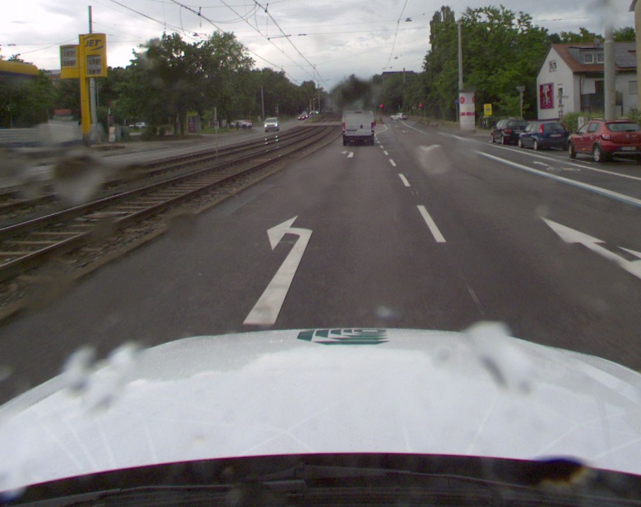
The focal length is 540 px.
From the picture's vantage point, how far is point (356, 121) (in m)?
33.0

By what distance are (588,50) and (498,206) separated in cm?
4841

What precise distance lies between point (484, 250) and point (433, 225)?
1469 millimetres

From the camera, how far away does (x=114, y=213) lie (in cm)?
1003

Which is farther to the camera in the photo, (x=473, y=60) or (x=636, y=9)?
(x=473, y=60)

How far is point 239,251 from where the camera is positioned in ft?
22.4

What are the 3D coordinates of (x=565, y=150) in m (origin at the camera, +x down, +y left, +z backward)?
(-4.79, -11.74, -25.29)

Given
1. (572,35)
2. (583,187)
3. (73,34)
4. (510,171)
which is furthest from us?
(572,35)

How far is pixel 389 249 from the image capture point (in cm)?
675

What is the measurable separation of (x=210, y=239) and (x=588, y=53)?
174 ft

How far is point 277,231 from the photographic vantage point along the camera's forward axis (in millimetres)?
7996

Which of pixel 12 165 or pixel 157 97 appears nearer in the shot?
pixel 12 165

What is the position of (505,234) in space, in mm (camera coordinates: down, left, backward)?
(-282, -2558, -7544)

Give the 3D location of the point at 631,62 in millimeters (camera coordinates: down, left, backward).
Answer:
(-17513, -29605, -48111)

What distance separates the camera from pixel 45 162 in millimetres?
28534

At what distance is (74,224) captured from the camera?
9.31m

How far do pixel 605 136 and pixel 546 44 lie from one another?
165 ft

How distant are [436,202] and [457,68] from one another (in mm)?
56062

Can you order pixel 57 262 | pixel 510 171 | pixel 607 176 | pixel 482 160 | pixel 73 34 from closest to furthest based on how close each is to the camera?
pixel 57 262 < pixel 607 176 < pixel 510 171 < pixel 482 160 < pixel 73 34

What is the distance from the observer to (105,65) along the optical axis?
36.7 metres

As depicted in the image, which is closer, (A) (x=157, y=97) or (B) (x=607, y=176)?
(B) (x=607, y=176)

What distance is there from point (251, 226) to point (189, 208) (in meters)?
2.24

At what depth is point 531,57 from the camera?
58.3 metres
